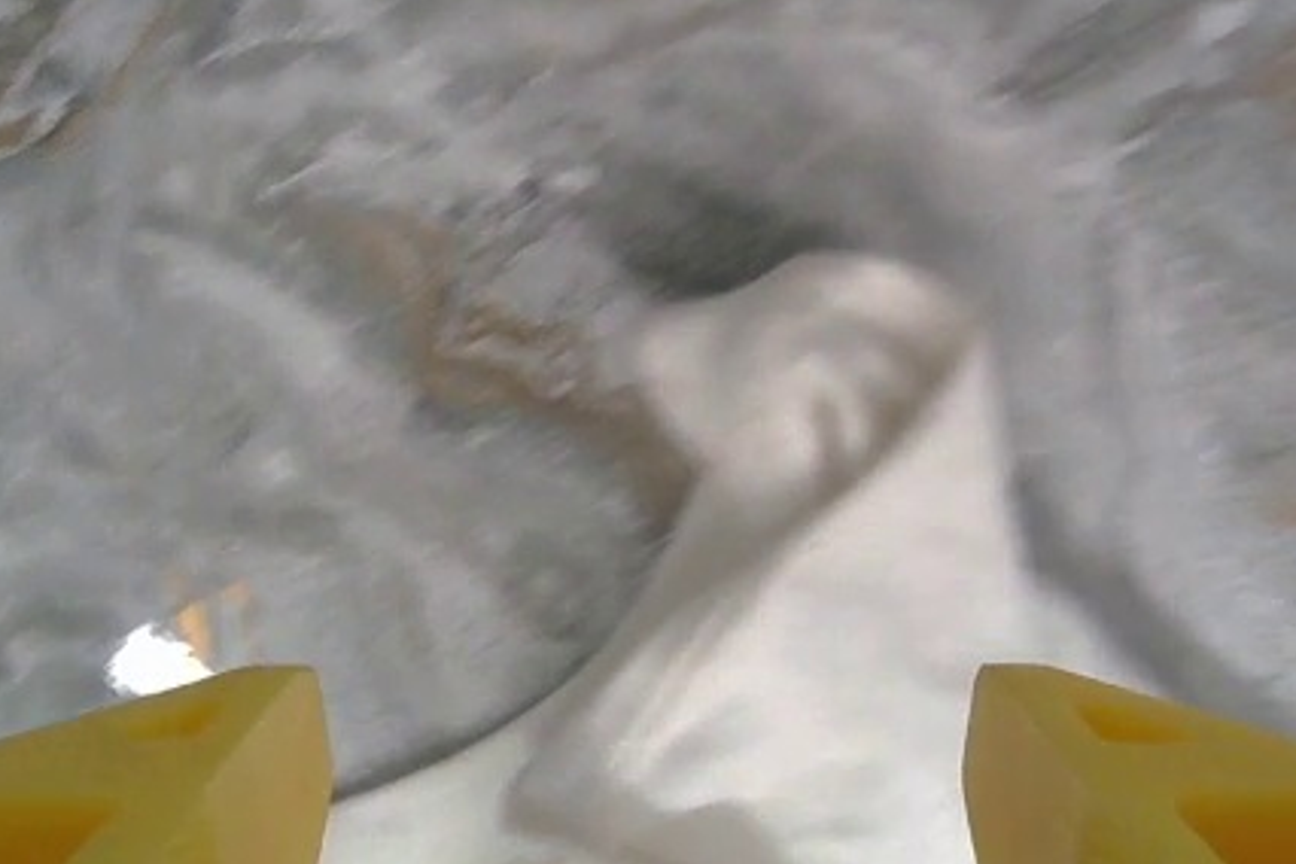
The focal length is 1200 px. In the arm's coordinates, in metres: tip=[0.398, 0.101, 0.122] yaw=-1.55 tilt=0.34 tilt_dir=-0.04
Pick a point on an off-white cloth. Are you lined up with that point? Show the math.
Off-white cloth: at (719, 829)
Where the gripper would land: (633, 427)
Gap right in the picture ≈ 0.014 m
Gap up in the picture ≈ -0.064 m
Picture right, in the arm's axes = (cos(yaw), sin(yaw)) = (cos(-1.55), sin(-1.55)) = (0.021, -1.000)
Picture up, in the arm's axes = (-sin(yaw), cos(yaw)) = (1.000, 0.021)
Move = gap right × picture right + gap up × picture up = 0.014 × (0.021, -1.000) + (-0.064) × (1.000, 0.021) = (-0.064, -0.015) m
New position = tip + move = (0.398, 0.101) + (-0.064, -0.015) = (0.334, 0.086) m
Distance to move = √((-0.064)² + (-0.015)²) = 0.066 m
Lined up (within 0.02 m)? 0.066 ≥ 0.02, so no
